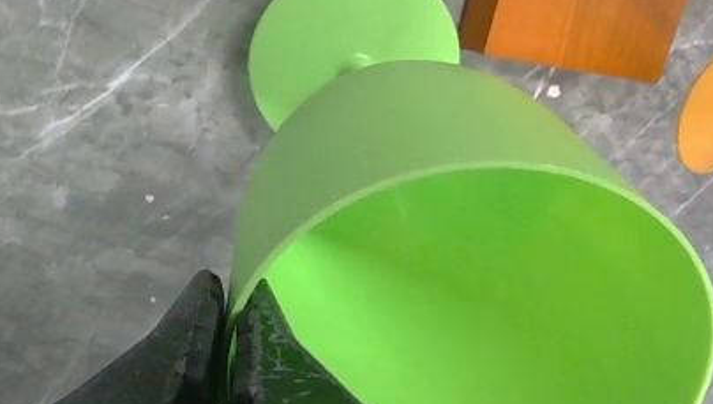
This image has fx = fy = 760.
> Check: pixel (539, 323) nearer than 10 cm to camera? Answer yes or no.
no
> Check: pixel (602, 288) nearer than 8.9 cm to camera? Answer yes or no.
no
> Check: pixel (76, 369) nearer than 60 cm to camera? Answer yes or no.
yes
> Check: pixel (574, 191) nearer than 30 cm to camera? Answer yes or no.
yes
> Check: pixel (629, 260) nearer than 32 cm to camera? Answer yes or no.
yes
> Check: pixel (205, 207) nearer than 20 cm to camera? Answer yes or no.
no
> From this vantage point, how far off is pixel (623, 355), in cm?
I'd say 15.8 cm.
